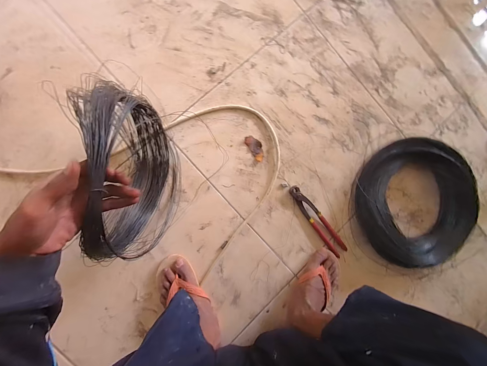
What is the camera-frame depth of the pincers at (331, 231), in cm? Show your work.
Edge pixels: (289, 187), (340, 255)
Actual size parallel to the image plane ~ 22.7 cm
Size in pixels = sqrt((340 - 289)**2 + (255 - 187)**2) = 85 px
Focal length ~ 230 px
Distance from the camera = focal length * actual size / size in pixels = 230 * 22.7 / 85 = 61.4 cm
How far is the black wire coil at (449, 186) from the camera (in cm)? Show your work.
Edge pixels: (417, 137), (417, 268)
Actual size parallel to the image plane ~ 36.4 cm
Size in pixels = 268 - 137 = 131 px
Distance from the camera = focal length * actual size / size in pixels = 230 * 36.4 / 131 = 63.9 cm
